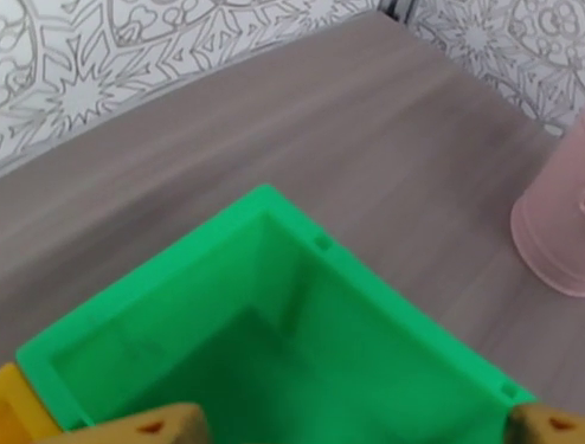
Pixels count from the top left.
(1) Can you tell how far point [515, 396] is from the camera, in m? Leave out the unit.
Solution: 0.156
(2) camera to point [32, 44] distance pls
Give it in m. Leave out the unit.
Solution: 0.258
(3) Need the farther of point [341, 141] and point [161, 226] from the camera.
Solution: point [341, 141]
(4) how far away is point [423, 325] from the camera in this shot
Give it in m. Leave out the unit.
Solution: 0.170
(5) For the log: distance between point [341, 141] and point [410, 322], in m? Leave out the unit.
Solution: 0.190
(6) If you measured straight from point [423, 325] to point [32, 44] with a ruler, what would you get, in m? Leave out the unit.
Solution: 0.269
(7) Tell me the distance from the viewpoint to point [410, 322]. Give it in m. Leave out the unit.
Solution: 0.170
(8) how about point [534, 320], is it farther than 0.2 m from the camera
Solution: Yes.
